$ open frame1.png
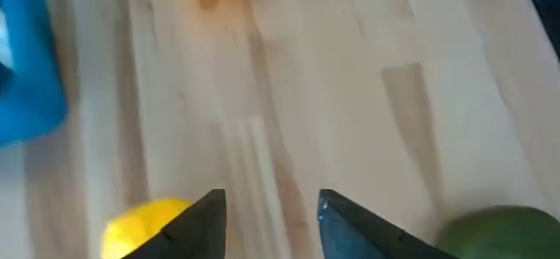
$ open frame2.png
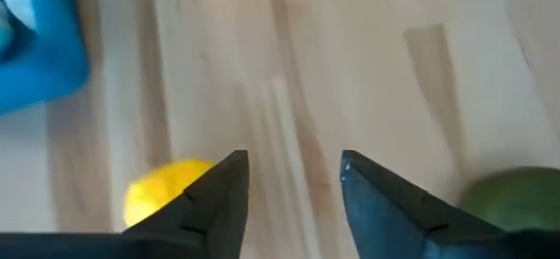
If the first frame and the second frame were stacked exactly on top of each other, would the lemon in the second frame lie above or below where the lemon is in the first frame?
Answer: above
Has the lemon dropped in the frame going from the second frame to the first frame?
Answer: yes
